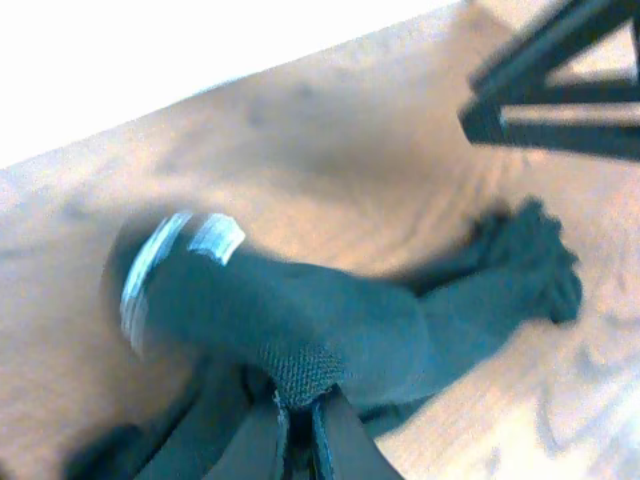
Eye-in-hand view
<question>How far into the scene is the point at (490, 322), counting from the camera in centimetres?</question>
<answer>43.9 cm.</answer>
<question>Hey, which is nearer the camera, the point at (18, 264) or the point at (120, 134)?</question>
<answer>Closer: the point at (18, 264)</answer>
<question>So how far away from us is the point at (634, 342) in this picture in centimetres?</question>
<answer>It's 47.4 cm away.</answer>
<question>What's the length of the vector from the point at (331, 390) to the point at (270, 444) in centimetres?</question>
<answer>Just about 2.1 cm.</answer>
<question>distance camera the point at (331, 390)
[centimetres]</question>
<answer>Looks like 8.1 cm.</answer>
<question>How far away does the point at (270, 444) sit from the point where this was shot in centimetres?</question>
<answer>It's about 6.2 cm away.</answer>
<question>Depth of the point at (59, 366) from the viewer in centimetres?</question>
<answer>Roughly 35.1 cm.</answer>
